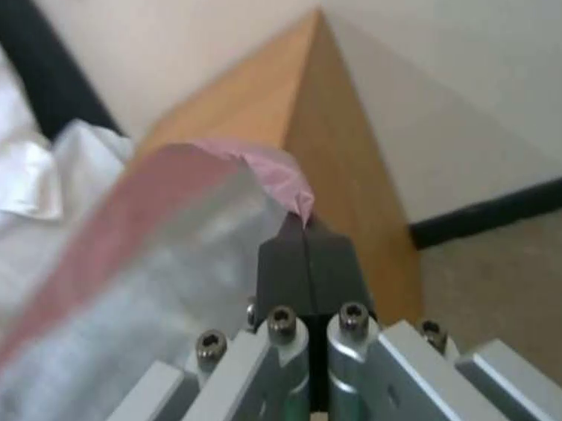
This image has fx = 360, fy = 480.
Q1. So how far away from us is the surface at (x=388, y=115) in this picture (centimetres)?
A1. Around 63.5 centimetres.

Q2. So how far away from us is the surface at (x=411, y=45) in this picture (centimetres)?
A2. Around 56.4 centimetres.

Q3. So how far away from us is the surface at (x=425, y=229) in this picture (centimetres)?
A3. Around 74.5 centimetres.

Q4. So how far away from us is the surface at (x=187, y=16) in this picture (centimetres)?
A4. Around 61.8 centimetres.

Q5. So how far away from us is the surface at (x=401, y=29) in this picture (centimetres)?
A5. Around 55.4 centimetres.

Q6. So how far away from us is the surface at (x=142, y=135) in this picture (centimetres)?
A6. Around 78.3 centimetres.

